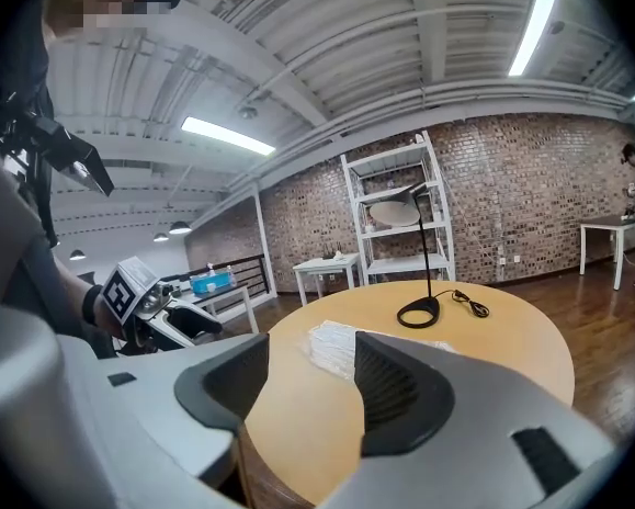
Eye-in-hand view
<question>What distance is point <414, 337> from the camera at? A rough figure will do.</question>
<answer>43 cm or so.</answer>
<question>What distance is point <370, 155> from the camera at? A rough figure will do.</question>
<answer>221 cm or so.</answer>
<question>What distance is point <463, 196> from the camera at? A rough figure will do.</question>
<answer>172 cm or so.</answer>
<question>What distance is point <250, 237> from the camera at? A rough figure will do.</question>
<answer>367 cm or so.</answer>
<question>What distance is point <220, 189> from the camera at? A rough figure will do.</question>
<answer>337 cm or so.</answer>
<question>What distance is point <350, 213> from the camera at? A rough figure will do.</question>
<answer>253 cm or so.</answer>
